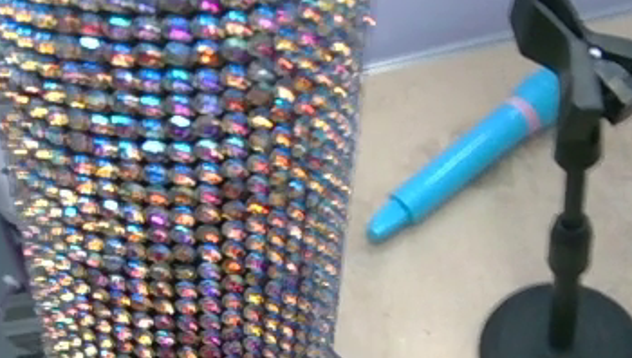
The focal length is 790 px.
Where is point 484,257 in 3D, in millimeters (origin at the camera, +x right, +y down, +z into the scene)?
(132, 64, 648)

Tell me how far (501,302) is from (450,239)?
0.084 m

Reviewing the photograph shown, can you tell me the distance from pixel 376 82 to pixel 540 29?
426 mm

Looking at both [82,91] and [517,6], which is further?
[517,6]

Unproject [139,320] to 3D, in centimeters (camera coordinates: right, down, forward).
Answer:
(-1.9, 1.5, 8.2)

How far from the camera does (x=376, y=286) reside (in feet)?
2.120

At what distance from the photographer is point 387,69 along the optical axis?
0.833 metres

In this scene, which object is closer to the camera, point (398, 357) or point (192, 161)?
point (192, 161)

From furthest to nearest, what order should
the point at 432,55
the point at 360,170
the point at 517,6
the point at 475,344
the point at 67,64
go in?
1. the point at 432,55
2. the point at 360,170
3. the point at 475,344
4. the point at 517,6
5. the point at 67,64

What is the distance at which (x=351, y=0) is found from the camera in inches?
3.04

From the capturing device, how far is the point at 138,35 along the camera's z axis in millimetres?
69

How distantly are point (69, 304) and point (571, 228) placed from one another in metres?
0.425

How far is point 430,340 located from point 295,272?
537mm

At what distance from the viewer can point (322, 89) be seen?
3.08 inches

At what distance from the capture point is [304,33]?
2.92 inches

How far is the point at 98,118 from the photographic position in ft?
0.238

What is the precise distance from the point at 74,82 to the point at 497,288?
587 millimetres

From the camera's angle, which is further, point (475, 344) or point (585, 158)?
point (475, 344)

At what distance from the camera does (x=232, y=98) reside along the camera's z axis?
0.073 metres

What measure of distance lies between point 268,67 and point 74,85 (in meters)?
0.018

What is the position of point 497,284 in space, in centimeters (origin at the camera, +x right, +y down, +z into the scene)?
(13.9, 8.3, 62.9)

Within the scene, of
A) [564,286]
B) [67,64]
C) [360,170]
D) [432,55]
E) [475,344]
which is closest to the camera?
[67,64]

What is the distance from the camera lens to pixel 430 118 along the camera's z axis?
0.768m
